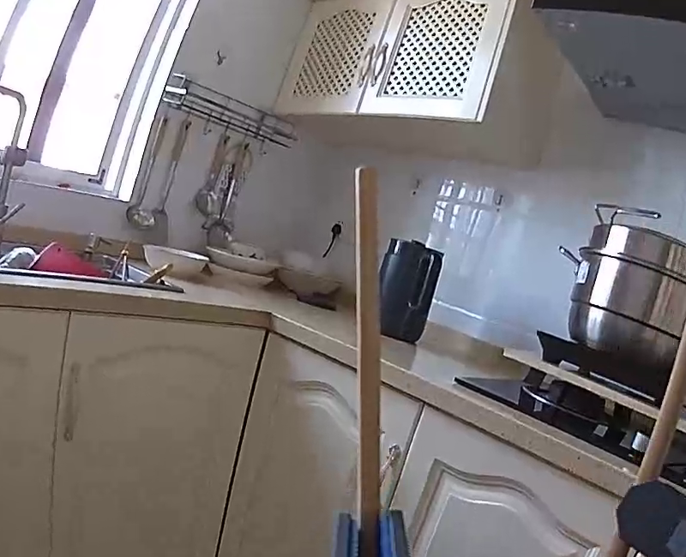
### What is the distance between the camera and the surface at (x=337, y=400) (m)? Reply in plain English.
The depth of the surface at (x=337, y=400) is 0.94 metres.

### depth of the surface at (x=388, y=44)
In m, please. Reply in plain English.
In camera coordinates, the surface at (x=388, y=44) has a depth of 1.38 metres.

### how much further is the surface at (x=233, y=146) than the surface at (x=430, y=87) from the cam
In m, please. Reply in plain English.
With the surface at (x=430, y=87) set to zero depth, the surface at (x=233, y=146) sits at 0.32 metres.

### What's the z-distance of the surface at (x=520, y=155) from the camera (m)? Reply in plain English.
From where the picture was taken, the surface at (x=520, y=155) is about 1.30 metres away.

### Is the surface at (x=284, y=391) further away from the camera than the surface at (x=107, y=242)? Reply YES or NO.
NO.

